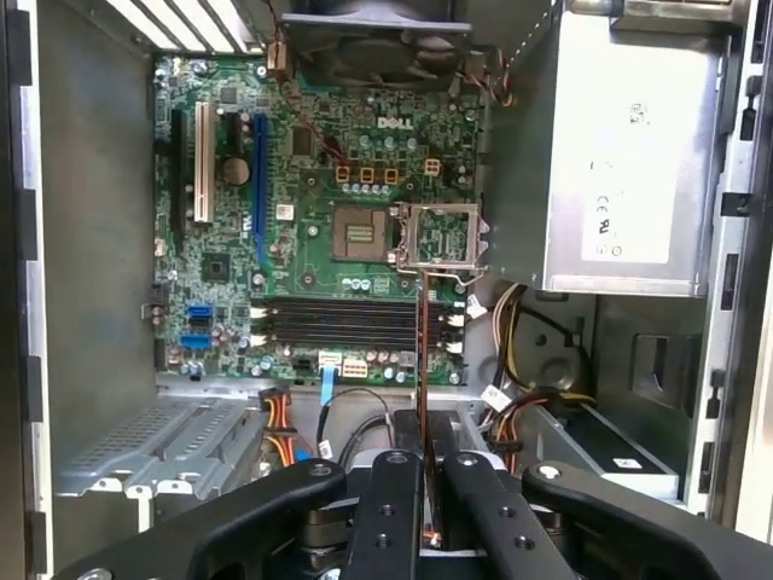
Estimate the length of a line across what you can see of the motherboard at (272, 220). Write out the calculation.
Real span: about 24.6 cm
Edges: (156, 216), (479, 228)
Span in the image = sqrt((479 - 156)^2 + (228 - 216)^2) = 323 px
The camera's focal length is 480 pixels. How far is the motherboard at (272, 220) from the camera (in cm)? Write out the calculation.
Distance from the camera = focal length * real span / span in the image = 480 * 24.6 / 323 = 36.6 cm
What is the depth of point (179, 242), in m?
0.363
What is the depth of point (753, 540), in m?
0.080
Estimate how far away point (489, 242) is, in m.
0.345
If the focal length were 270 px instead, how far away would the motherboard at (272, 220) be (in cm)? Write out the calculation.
Distance from the camera = focal length * real span / span in the image = 270 * 24.6 / 323 = 20.6 cm
